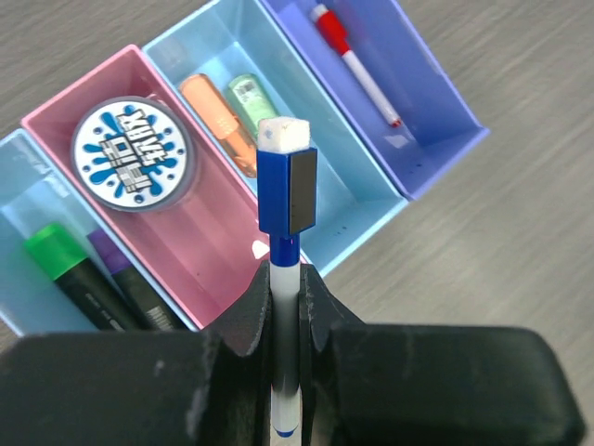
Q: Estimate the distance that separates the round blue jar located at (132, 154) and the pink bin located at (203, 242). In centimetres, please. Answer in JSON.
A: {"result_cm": 9.6}
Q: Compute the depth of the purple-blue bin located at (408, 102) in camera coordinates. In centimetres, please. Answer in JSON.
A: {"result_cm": 28.4}
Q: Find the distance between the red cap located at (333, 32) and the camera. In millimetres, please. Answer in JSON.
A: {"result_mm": 280}
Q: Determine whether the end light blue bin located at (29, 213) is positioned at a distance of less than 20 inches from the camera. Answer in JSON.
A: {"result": true}
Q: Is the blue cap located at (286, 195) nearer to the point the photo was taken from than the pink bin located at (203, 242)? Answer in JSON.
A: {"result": true}
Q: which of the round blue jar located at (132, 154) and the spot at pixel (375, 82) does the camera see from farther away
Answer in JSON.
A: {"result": "spot at pixel (375, 82)"}
